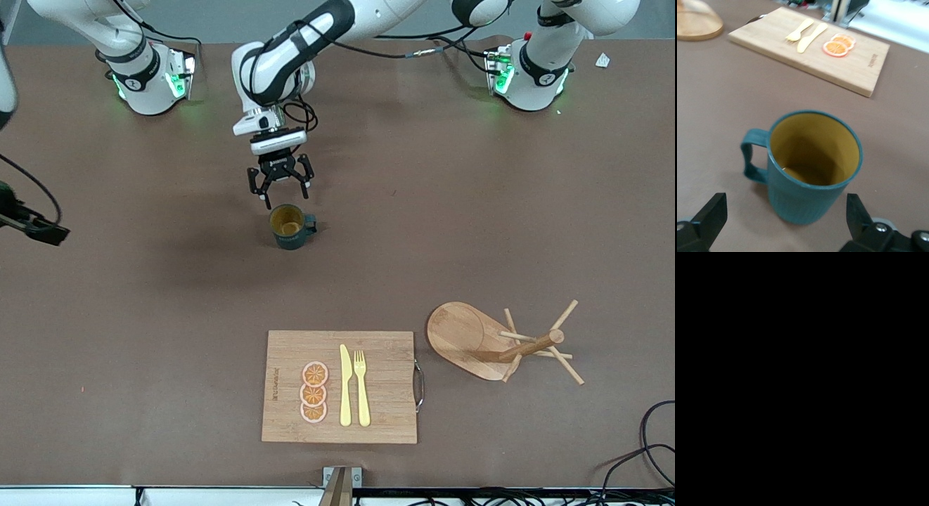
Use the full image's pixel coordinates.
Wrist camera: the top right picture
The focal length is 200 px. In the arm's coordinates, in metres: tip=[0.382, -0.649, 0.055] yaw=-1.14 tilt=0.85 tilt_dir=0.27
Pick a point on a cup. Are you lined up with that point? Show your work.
Cup: at (811, 168)
Going straight down, the gripper lands at: (779, 230)
Gap right in the image ~ 0.036 m
Gap up in the image ~ 0.074 m
Image right, in the arm's axes = (cos(yaw), sin(yaw)) = (cos(-1.14), sin(-1.14)) = (0.418, -0.909)
Image up, in the arm's axes = (-sin(yaw), cos(yaw)) = (0.909, 0.418)
Move = gap right * image right + gap up * image up = 0.036 * (0.418, -0.909) + 0.074 * (0.909, 0.418) = (0.082, -0.002) m
New position = tip + move = (0.382, -0.649) + (0.082, -0.002) = (0.464, -0.651) m
Length of the move = sqrt(0.082**2 + (-0.002)**2) = 0.082 m
Lined up (within 0.02 m)? 0.082 >= 0.02, so no
